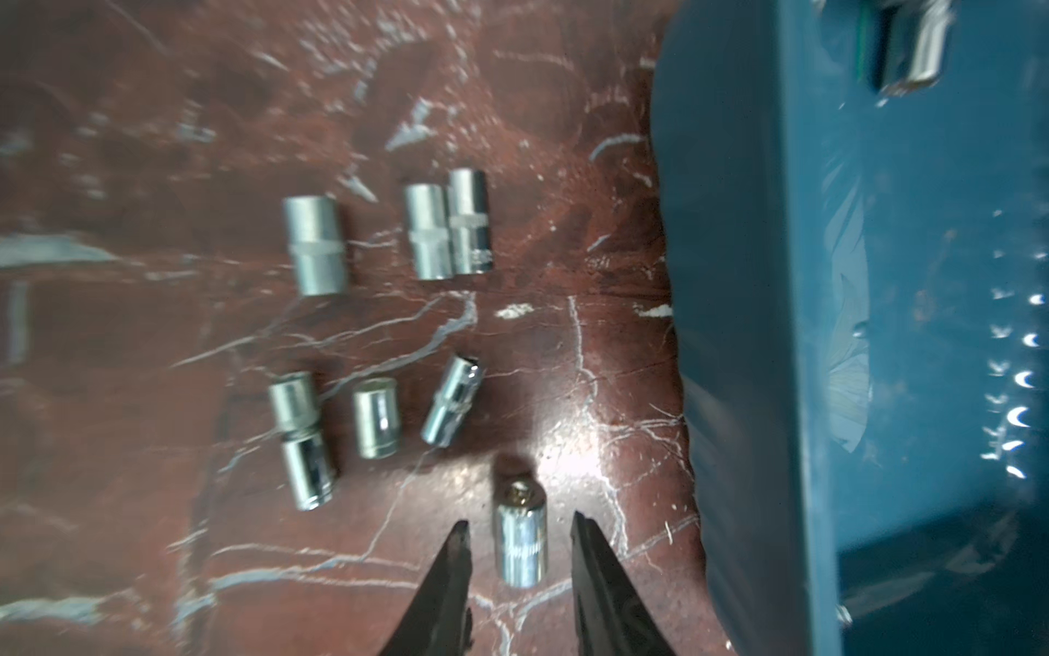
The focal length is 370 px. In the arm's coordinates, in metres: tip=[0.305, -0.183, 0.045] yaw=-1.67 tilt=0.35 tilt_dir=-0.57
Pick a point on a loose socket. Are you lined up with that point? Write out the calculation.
Loose socket: at (518, 550)
Where the gripper would land: (509, 469)
Gap right in the image: about 0.001 m
Gap up in the image: about -0.020 m
Image right, in the arm's axes = (cos(yaw), sin(yaw)) = (cos(-1.67), sin(-1.67)) = (-0.099, -0.995)
Image up, in the arm's axes = (-sin(yaw), cos(yaw)) = (0.995, -0.099)
Move = gap right * image right + gap up * image up = 0.001 * (-0.099, -0.995) + (-0.020) * (0.995, -0.099) = (-0.020, 0.001) m
Goal = tip + move = (0.305, -0.183) + (-0.020, 0.001) = (0.285, -0.182) m
Length of the move = sqrt((-0.020)^2 + 0.001^2) = 0.02002 m
Lined up (within 0.02 m)? 0.02002 >= 0.02, so no
